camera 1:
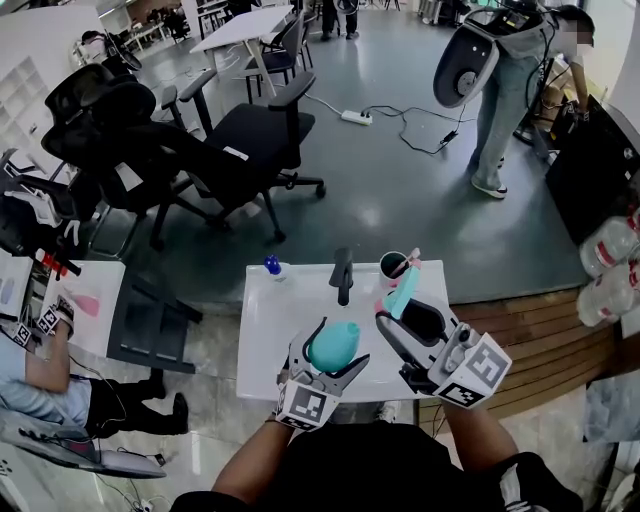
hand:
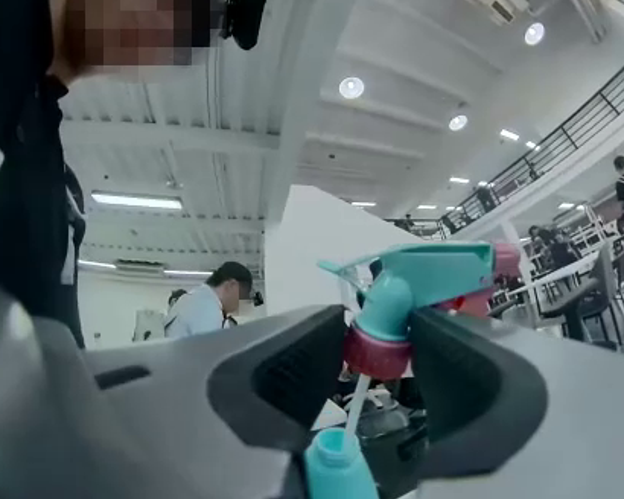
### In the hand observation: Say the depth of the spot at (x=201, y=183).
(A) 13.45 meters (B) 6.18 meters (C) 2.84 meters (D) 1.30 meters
(C)

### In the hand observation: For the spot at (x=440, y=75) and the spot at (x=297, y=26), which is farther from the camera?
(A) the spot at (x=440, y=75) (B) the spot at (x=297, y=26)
(A)

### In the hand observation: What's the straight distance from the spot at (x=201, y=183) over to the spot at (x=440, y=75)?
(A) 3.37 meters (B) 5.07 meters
(B)

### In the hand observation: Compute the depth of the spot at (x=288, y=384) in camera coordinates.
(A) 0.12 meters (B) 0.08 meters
(B)

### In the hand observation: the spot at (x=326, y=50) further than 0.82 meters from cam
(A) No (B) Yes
(B)

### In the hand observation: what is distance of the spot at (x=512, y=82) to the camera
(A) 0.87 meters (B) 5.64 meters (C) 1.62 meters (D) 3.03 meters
(D)

